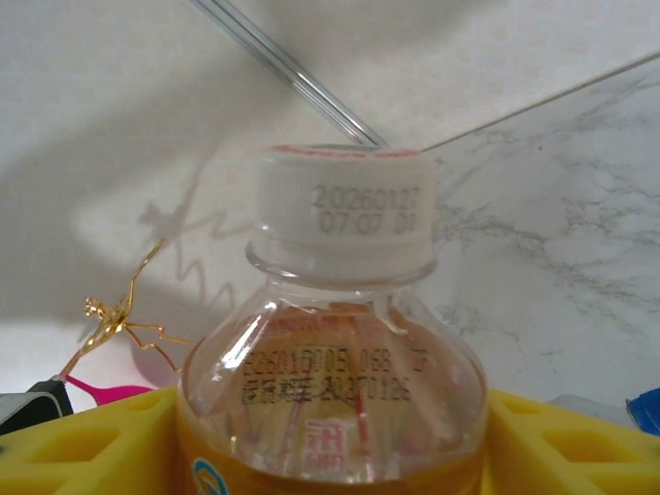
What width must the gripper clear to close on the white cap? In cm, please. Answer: 3.5 cm
